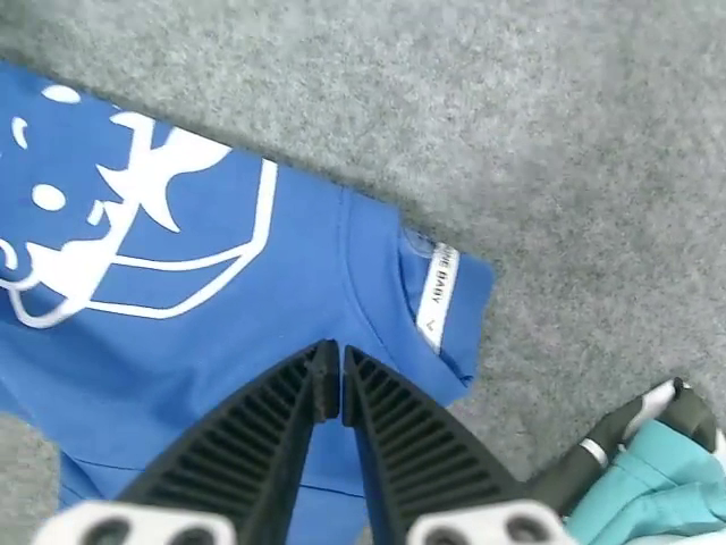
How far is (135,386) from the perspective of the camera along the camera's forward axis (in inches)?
8.00

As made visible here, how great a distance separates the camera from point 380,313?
0.690 ft

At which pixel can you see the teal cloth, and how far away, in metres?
(670, 476), 0.217 metres

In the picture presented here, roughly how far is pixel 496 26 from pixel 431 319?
12.4cm

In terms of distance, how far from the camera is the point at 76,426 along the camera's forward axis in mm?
201

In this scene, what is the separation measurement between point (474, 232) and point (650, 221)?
0.082m

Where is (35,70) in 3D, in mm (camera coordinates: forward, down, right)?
(197, -78, -131)

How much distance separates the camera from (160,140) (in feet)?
0.660

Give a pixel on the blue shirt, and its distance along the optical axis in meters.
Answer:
(227,284), 0.212 meters

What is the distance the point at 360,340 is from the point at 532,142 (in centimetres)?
11.3

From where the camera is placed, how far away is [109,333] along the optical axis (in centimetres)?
21.0

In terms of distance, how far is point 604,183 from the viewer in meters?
0.229

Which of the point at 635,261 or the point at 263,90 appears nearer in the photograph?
the point at 263,90

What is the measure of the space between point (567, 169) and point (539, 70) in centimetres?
4.4

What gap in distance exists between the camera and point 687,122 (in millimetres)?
228

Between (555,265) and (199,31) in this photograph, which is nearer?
(199,31)

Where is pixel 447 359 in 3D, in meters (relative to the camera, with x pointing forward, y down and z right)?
(0.213, 0.036, 0.031)

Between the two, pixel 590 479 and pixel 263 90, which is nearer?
pixel 263 90

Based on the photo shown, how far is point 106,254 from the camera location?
0.207m
